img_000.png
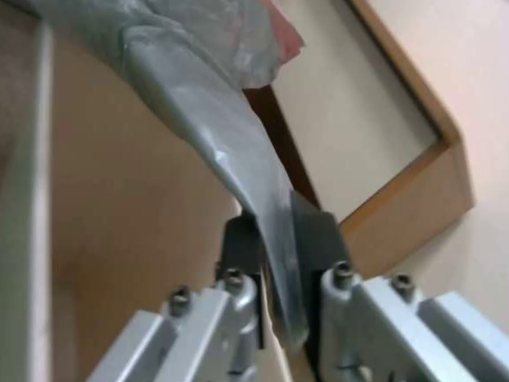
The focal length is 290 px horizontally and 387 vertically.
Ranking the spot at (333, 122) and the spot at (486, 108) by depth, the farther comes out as the spot at (486, 108).
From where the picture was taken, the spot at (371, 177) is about 36 cm away.
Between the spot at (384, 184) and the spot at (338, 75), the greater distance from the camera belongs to the spot at (338, 75).
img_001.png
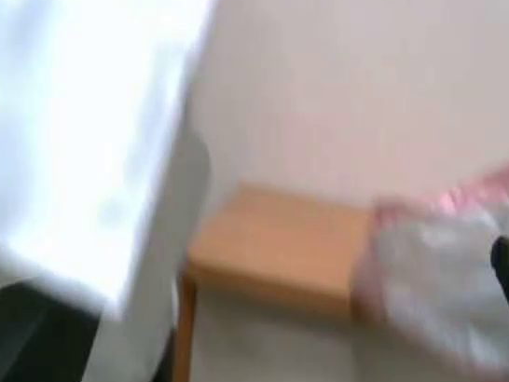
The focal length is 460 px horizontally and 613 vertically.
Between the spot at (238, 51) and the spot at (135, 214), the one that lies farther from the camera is the spot at (238, 51).
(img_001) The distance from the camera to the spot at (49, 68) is 8 cm.
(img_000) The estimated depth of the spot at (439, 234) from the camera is 59 cm.
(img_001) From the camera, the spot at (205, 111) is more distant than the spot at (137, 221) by 58 cm.
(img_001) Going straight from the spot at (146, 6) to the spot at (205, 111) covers 58 cm.
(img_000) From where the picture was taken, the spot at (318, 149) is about 42 cm away.
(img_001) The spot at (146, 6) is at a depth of 10 cm.
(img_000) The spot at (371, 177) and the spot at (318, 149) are 9 cm apart.
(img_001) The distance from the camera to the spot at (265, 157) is 67 cm.
